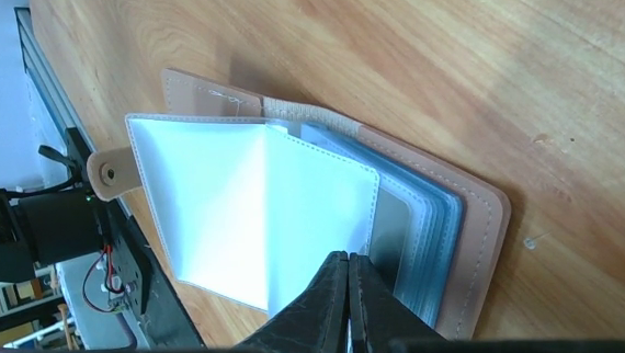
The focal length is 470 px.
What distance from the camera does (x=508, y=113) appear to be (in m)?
0.111

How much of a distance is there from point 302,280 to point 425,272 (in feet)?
0.202

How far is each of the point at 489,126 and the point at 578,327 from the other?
2.11 inches

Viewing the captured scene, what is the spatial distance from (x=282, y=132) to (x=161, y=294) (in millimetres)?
268

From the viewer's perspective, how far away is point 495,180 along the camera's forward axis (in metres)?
0.118

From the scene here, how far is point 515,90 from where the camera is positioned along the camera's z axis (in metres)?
0.108

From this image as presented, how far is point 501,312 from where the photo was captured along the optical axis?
0.406 ft

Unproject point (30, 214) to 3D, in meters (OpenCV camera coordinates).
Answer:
(-0.233, 0.032, 0.408)

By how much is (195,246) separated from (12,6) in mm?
532

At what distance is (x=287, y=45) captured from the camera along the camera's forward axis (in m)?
0.179

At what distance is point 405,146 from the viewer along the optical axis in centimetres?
13.8

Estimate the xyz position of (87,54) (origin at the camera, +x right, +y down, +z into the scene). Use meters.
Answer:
(-0.182, -0.099, 0.405)

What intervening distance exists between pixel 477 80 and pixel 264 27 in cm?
9.9

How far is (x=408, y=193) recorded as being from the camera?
129mm

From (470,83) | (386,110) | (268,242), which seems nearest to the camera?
(470,83)

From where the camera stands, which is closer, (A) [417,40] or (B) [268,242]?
(A) [417,40]

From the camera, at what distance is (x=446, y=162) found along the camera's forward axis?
0.421 ft

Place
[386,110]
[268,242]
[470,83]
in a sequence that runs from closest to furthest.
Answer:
[470,83], [386,110], [268,242]

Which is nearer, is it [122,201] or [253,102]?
[253,102]

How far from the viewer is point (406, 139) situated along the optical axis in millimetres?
140

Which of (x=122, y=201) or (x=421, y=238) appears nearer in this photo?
(x=421, y=238)

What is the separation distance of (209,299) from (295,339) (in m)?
0.246

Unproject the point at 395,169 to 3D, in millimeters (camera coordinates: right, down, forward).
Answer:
(24, -2, 137)
